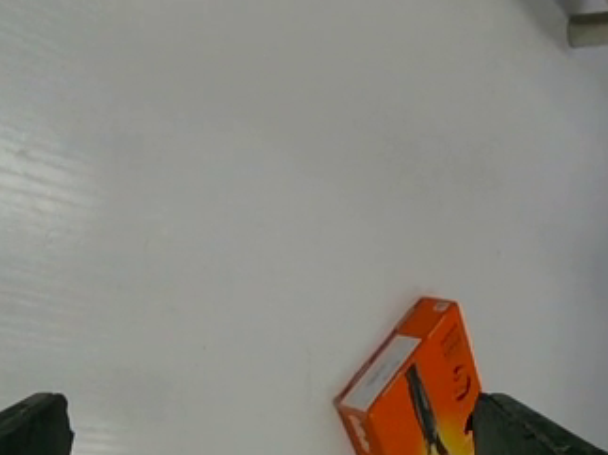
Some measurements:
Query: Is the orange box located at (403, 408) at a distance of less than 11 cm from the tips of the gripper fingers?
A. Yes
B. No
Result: B
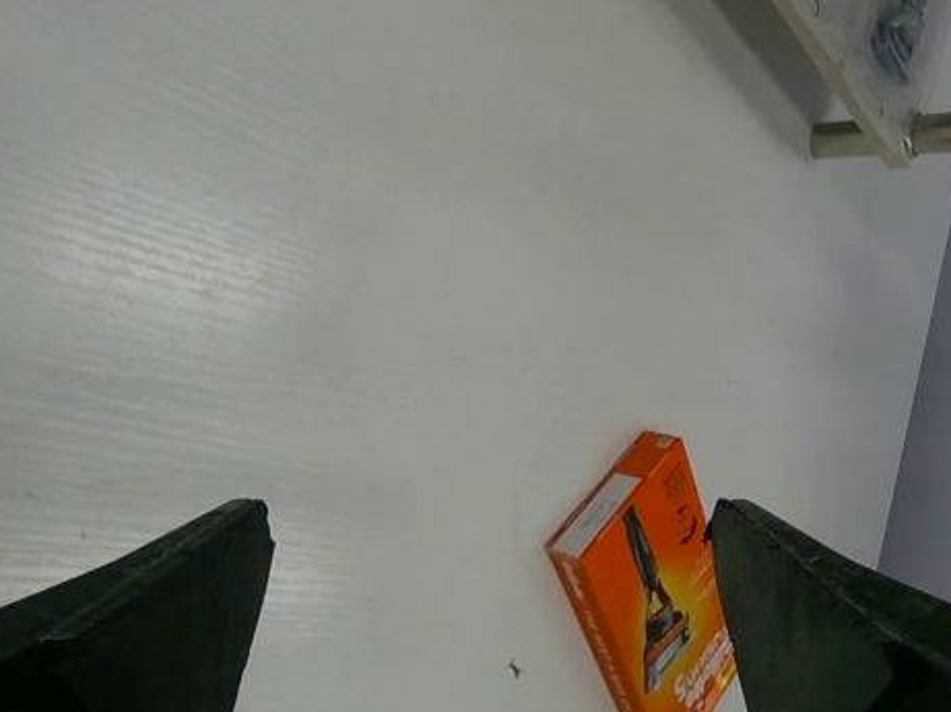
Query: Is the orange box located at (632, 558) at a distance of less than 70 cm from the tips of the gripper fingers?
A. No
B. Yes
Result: B
